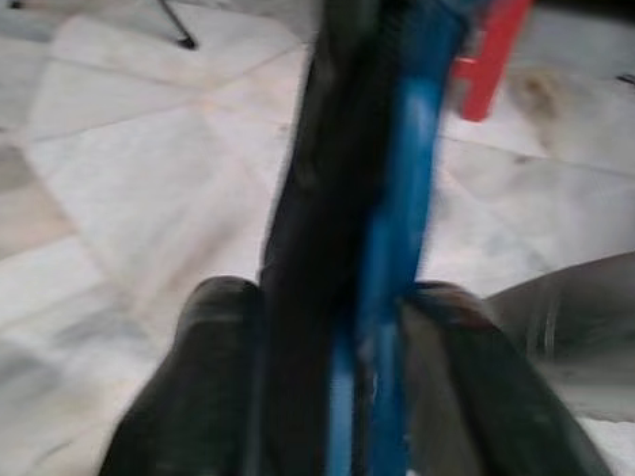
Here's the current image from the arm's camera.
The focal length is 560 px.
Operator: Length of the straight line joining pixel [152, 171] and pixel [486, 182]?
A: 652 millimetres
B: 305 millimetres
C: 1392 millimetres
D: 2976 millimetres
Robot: A
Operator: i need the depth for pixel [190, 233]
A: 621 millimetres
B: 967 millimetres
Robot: B
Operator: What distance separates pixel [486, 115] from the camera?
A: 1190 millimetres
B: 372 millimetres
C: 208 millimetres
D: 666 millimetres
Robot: A
